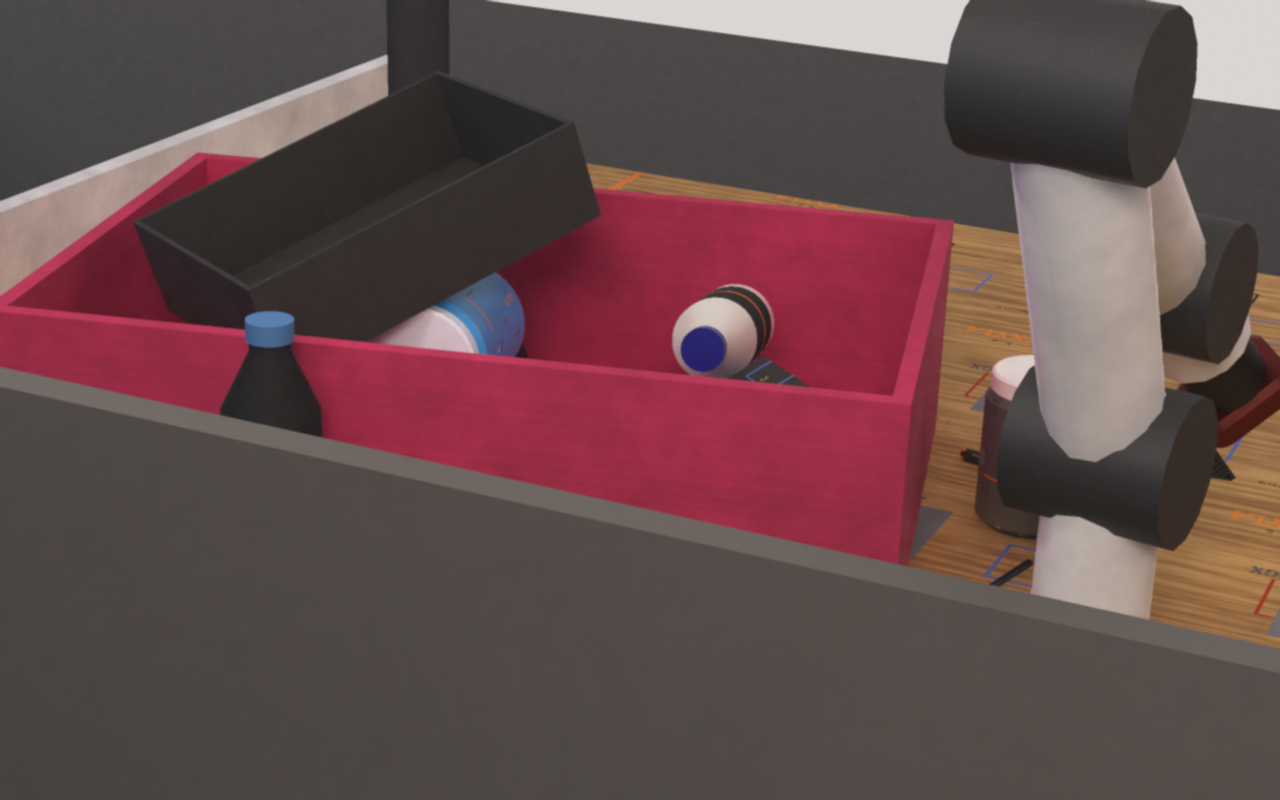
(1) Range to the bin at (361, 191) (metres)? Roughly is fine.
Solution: 1.8
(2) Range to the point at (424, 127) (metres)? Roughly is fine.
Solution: 1.8
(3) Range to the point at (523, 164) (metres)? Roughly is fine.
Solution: 1.7
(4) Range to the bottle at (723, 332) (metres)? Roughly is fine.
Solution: 1.7
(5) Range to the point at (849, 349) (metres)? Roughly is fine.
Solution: 1.9
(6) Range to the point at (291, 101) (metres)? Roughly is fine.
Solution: 2.4
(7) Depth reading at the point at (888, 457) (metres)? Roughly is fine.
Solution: 1.5
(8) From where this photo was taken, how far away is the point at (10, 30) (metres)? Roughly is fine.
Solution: 6.1
